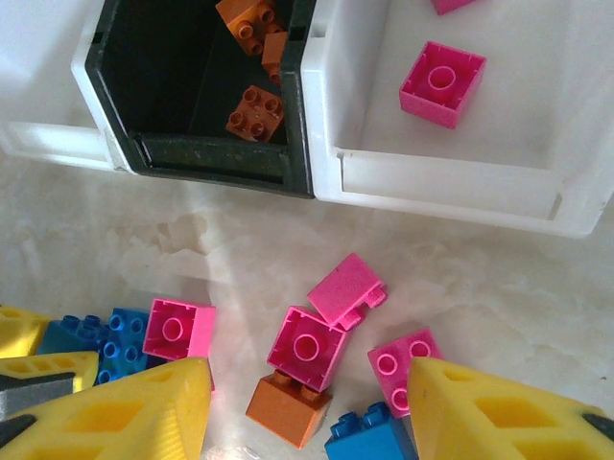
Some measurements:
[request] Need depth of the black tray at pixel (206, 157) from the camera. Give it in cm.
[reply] I'd say 20.7 cm.
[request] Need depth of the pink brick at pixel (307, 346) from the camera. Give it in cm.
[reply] I'd say 18.8 cm.
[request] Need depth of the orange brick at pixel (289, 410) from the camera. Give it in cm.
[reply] I'd say 17.4 cm.
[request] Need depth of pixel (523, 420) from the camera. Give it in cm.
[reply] I'd say 7.0 cm.
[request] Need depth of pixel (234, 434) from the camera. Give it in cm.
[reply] I'd say 21.3 cm.
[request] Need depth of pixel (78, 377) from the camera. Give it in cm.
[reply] I'd say 19.5 cm.
